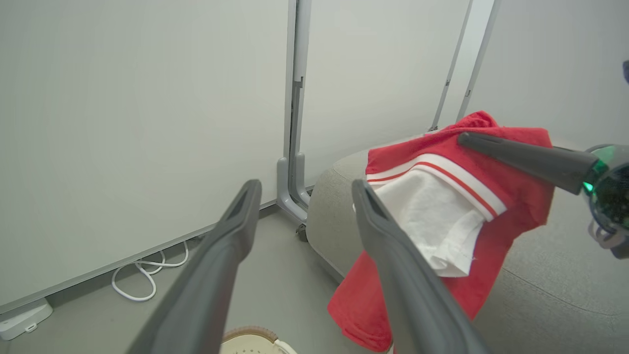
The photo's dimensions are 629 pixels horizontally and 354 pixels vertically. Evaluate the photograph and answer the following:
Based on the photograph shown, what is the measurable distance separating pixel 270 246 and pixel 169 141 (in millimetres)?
434

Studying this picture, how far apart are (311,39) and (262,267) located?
0.69 meters

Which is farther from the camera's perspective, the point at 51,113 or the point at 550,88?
the point at 550,88

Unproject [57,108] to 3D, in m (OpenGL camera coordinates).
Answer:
(-0.464, 0.110, -0.408)

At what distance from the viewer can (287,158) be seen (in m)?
0.84

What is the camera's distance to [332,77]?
2.714 feet

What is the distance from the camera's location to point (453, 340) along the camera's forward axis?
0.154 feet

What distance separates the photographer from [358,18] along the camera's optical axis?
79.1 centimetres

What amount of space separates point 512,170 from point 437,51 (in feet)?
4.14

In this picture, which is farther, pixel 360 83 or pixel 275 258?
pixel 360 83

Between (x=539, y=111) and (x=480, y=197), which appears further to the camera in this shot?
(x=539, y=111)

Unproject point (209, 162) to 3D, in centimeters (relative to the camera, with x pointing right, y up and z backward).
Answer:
(-28.6, 2.0, -64.9)

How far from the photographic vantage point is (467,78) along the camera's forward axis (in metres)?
1.34

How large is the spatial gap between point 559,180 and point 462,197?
0.06 m

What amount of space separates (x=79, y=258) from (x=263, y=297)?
1.430 feet

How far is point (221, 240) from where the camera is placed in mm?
75

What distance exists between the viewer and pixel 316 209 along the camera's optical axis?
591 millimetres

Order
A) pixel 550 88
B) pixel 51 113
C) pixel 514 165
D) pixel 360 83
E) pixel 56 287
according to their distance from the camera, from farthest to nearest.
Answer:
pixel 550 88
pixel 360 83
pixel 56 287
pixel 51 113
pixel 514 165

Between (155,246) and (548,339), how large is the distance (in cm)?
80.4

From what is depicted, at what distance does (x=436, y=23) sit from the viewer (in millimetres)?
1090

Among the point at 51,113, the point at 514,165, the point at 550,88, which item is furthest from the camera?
the point at 550,88

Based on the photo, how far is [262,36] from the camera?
613 mm

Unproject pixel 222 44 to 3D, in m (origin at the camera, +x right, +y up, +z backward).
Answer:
(-0.216, 0.294, -0.556)
